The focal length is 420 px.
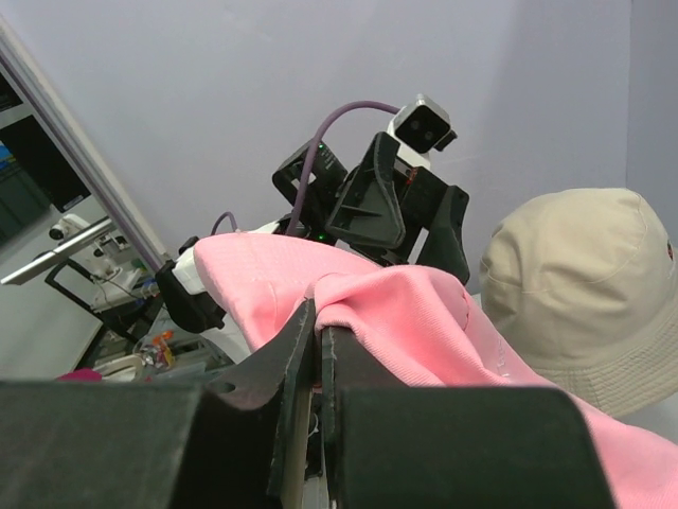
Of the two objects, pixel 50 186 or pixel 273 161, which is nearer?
pixel 273 161

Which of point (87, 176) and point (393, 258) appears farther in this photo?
point (87, 176)

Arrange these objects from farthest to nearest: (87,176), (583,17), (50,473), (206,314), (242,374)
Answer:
(87,176) > (583,17) > (206,314) > (242,374) > (50,473)

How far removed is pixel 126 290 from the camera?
4.939 ft

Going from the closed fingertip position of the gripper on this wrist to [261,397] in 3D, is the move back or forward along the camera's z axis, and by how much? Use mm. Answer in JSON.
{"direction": "back", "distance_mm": 85}

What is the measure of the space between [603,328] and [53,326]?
303.6cm

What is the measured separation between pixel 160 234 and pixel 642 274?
92.0 centimetres

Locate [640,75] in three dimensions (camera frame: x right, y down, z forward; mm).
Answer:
(550, -338, 750)

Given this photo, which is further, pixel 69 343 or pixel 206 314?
pixel 69 343

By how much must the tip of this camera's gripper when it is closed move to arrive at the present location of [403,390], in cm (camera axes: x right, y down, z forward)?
(1.1, -0.6, -11.6)

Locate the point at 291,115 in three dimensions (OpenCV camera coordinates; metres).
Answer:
(-0.093, -0.286, 0.814)

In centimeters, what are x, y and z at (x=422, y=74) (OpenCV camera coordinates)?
(15.5, -34.8, 77.2)

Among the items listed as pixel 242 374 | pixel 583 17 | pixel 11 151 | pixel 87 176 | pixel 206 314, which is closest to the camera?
pixel 242 374

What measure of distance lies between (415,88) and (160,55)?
478 millimetres

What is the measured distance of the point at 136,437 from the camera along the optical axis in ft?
0.110

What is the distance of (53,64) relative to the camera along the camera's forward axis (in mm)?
764

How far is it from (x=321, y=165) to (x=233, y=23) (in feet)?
1.550

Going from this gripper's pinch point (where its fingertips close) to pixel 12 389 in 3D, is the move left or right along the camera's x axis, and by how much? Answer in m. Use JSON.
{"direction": "left", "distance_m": 0.020}

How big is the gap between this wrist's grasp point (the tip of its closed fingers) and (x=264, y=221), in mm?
821

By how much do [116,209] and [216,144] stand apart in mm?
263

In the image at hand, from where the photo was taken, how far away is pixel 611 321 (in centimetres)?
35.9

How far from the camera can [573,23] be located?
724mm

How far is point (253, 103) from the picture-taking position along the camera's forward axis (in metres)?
0.803

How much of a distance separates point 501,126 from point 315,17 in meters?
0.413

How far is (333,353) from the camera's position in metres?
0.094

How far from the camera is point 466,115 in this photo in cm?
81.3

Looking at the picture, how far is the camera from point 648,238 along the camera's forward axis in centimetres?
36.0
